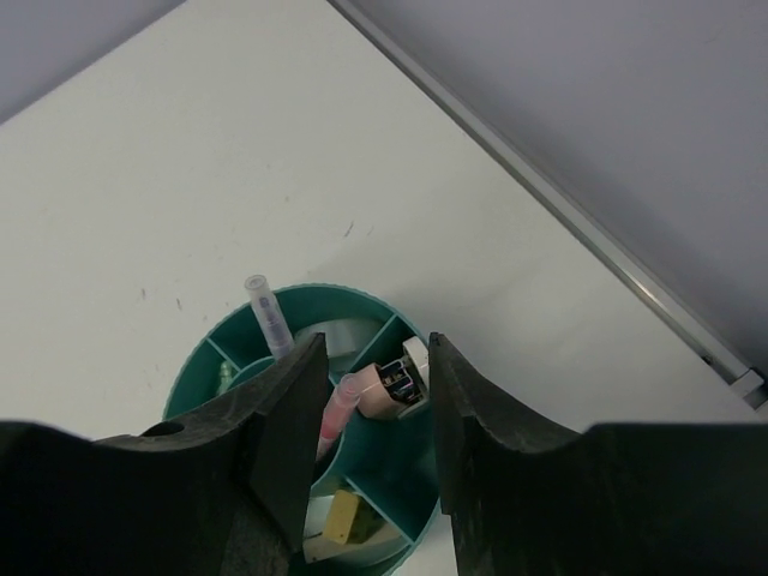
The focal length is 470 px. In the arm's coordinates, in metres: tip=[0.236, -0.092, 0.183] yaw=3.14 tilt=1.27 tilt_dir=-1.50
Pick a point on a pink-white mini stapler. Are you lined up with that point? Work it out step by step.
Pink-white mini stapler: pixel (399, 384)
Spot straight below the gripper: (419, 385)
Offset right in the image ≈ -0.009 m
Offset up in the image ≈ 0.000 m
Image right, in the arm's axes = (cos(yaw), sin(yaw)) = (cos(3.14), sin(3.14)) = (-1.000, 0.002)
Image up, in the arm's axes = (-sin(yaw), cos(yaw)) = (-0.002, -1.000)
Move = offset right * image right + offset up * image up = -0.009 * (-1.000, 0.002) + 0.000 * (-0.002, -1.000) = (0.009, 0.000) m
Goal = tip + move = (0.236, -0.092) + (0.009, 0.000) = (0.245, -0.092) m
Distance to move = sqrt(0.009^2 + 0.000^2) = 0.009 m
Lined up (within 0.02 m)? 0.009 < 0.02, so yes
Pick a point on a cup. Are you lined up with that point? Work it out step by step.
Cup: pixel (190, 376)
Spot straight below the gripper: (419, 385)
Offset right in the image ≈ -0.121 m
Offset up in the image ≈ 0.009 m
Image right, in the arm's axes = (cos(yaw), sin(yaw)) = (cos(3.14), sin(3.14)) = (-1.000, 0.002)
Image up, in the arm's axes = (-sin(yaw), cos(yaw)) = (-0.002, -1.000)
Move = offset right * image right + offset up * image up = -0.121 * (-1.000, 0.002) + 0.009 * (-0.002, -1.000) = (0.121, -0.009) m
Goal = tip + move = (0.236, -0.092) + (0.121, -0.009) = (0.357, -0.101) m
Distance to move = sqrt(0.121^2 + (-0.009)^2) = 0.121 m
Lined up (within 0.02 m)? 0.121 >= 0.02, so no
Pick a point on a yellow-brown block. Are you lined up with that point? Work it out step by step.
Yellow-brown block: pixel (345, 517)
Spot straight below the gripper: (419, 385)
Offset right in the image ≈ -0.040 m
Offset up in the image ≈ -0.057 m
Image right, in the arm's axes = (cos(yaw), sin(yaw)) = (cos(3.14), sin(3.14)) = (-1.000, 0.002)
Image up, in the arm's axes = (-sin(yaw), cos(yaw)) = (-0.002, -1.000)
Move = offset right * image right + offset up * image up = -0.040 * (-1.000, 0.002) + (-0.057) * (-0.002, -1.000) = (0.040, 0.057) m
Goal = tip + move = (0.236, -0.092) + (0.040, 0.057) = (0.276, -0.035) m
Distance to move = sqrt(0.040^2 + 0.057^2) = 0.070 m
Lined up (within 0.02 m)? 0.070 >= 0.02, so no
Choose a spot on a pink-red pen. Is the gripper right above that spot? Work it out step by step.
Pink-red pen: pixel (339, 412)
Spot straight below the gripper: (419, 385)
Offset right in the image ≈ -0.030 m
Offset up in the image ≈ -0.014 m
Image right, in the arm's axes = (cos(yaw), sin(yaw)) = (cos(3.14), sin(3.14)) = (-1.000, 0.002)
Image up, in the arm's axes = (-sin(yaw), cos(yaw)) = (-0.002, -1.000)
Move = offset right * image right + offset up * image up = -0.030 * (-1.000, 0.002) + (-0.014) * (-0.002, -1.000) = (0.030, 0.014) m
Goal = tip + move = (0.236, -0.092) + (0.030, 0.014) = (0.266, -0.078) m
Distance to move = sqrt(0.030^2 + 0.014^2) = 0.033 m
Lined up (within 0.02 m)? 0.033 >= 0.02, so no
